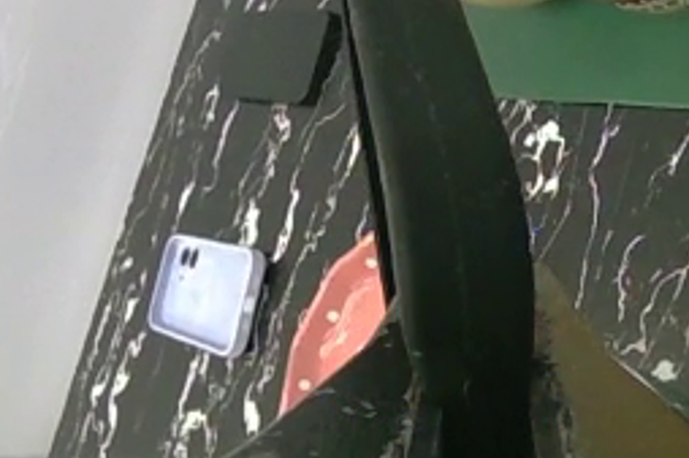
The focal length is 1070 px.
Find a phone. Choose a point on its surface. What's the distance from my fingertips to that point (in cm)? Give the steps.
Where the fingertips would meet: pixel (486, 277), depth ~ 14.9 cm
Phone: pixel (207, 277), depth ~ 78.8 cm
Ahead = object depth - fingertip depth = 78.8 - 14.9 = 63.9 cm
Right of the fingertips ~ -21.4 cm
Down from the fingertips ~ 8.4 cm
Total distance = sqrt(ahead**2 + right**2 + down**2) = sqrt(63.9**2 + (-21.4)**2 + 8.4**2) = 67.9 cm
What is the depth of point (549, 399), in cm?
9.3
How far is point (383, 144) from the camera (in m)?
0.10
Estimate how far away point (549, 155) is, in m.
0.55
